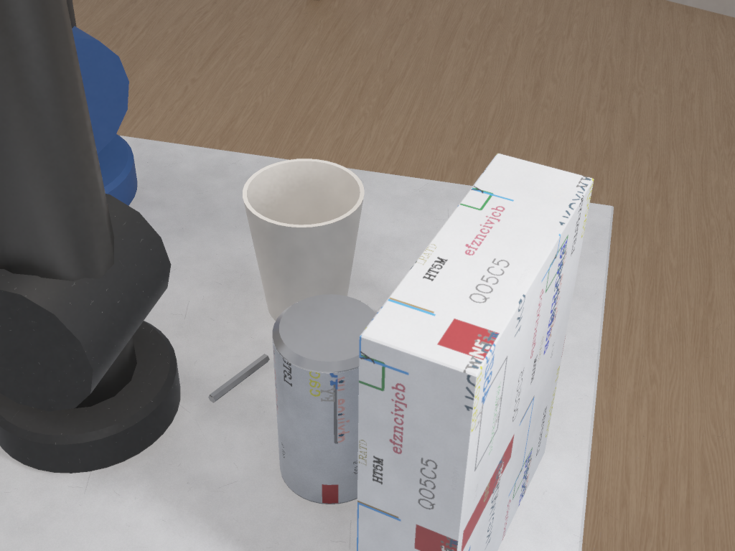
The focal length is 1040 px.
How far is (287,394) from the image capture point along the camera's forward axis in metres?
0.597

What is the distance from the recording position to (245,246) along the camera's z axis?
33.62 inches

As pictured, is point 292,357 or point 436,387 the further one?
point 292,357

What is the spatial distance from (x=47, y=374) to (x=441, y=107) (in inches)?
77.56

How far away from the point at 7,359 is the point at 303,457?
0.186 metres

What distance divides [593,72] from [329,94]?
0.683 meters

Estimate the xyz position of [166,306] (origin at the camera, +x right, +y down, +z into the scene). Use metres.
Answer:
(-0.153, 0.024, 0.793)

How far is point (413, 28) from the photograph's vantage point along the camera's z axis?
282.9cm

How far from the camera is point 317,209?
78.4 cm

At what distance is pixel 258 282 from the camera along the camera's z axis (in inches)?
32.20

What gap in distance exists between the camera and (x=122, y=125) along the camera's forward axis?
2.407 metres

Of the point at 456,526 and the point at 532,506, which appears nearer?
the point at 456,526

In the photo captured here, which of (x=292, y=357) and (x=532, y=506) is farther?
(x=532, y=506)

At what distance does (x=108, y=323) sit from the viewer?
0.615 metres

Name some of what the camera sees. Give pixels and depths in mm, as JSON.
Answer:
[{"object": "cup", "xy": [303, 247], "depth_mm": 713}, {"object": "can", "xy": [319, 395], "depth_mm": 584}]

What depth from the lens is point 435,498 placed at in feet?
1.604

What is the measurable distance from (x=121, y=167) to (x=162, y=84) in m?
1.753

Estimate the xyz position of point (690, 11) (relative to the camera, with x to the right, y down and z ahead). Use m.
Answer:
(0.913, -0.747, 2.938)
